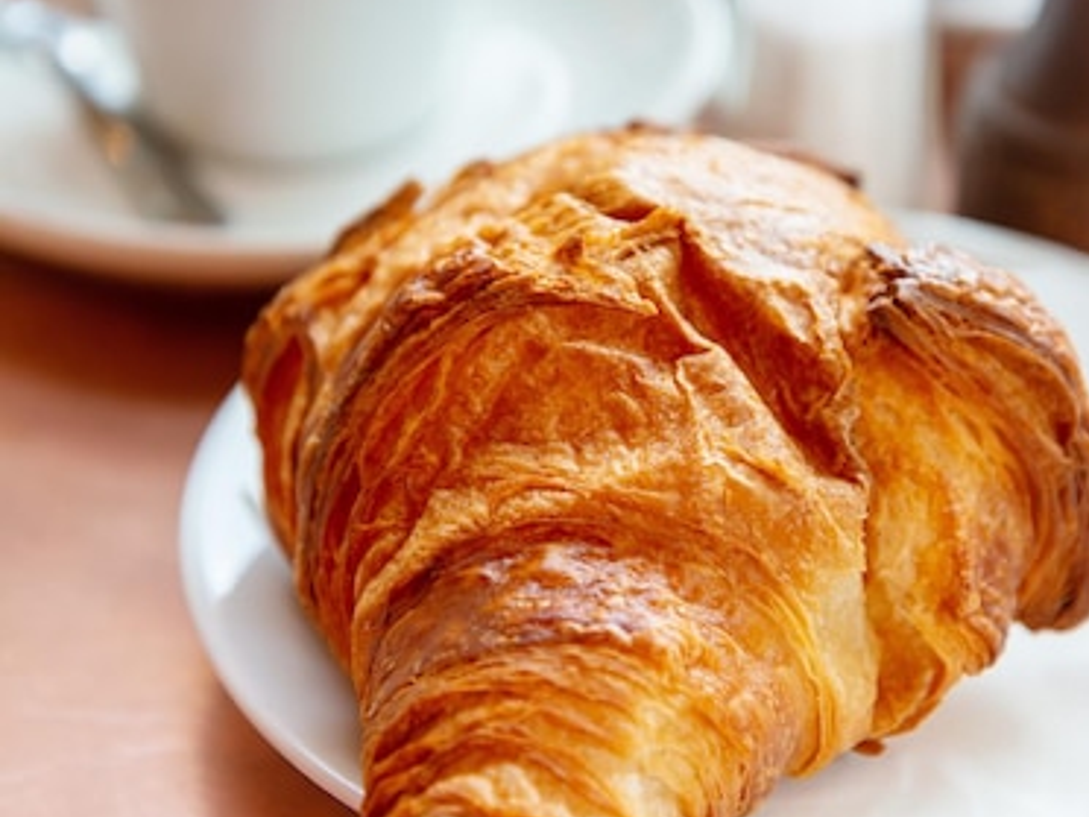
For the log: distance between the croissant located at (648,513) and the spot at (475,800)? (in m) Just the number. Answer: 0.055
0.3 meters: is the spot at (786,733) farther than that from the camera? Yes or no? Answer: Yes
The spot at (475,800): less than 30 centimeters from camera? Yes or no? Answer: No
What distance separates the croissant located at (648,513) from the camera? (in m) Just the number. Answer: 0.574
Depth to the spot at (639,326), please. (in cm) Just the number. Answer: 59.0
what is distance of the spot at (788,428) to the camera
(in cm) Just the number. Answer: 58.9
